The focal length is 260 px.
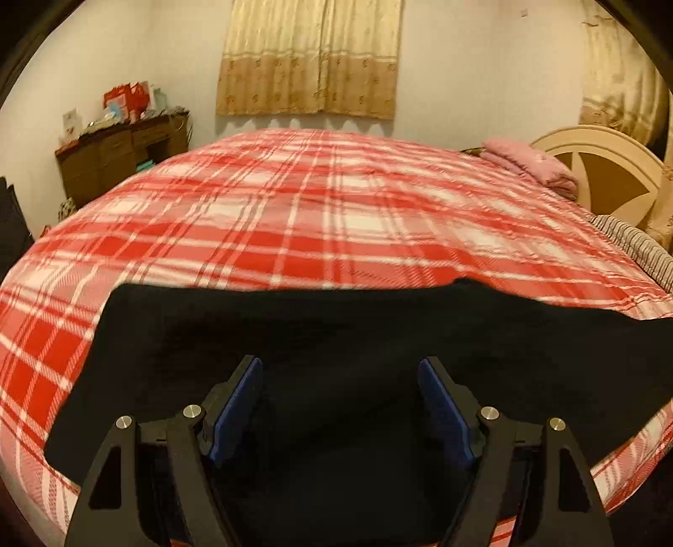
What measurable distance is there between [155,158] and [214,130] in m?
0.564

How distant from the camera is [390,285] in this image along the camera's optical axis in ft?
0.609

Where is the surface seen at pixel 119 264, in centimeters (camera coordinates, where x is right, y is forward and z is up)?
(-17.7, 15.2, 2.1)

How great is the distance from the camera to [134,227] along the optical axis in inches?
7.79

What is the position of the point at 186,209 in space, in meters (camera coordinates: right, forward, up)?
(-0.171, 0.243, 0.091)

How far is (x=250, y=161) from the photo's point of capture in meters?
0.432

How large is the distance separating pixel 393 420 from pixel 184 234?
0.222m

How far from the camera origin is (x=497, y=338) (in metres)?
0.137

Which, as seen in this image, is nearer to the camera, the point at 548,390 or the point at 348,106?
the point at 548,390

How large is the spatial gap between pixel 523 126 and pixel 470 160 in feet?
3.314

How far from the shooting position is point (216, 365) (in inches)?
4.27

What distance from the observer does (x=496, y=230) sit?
305 mm

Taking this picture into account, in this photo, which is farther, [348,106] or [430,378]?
[348,106]

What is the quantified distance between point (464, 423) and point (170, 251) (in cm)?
22.4

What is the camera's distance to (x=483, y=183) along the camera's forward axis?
0.546m

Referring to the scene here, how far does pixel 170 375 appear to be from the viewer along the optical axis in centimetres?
9.7

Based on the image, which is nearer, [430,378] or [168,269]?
[430,378]

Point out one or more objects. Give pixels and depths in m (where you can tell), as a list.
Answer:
- curtain (306, 58)
- red plaid blanket (294, 202): 0.290 m
- black pants (336, 336): 0.131 m
- cream headboard (601, 168)
- brown desk (113, 160)
- folded pink cloth (530, 164): 0.870 m
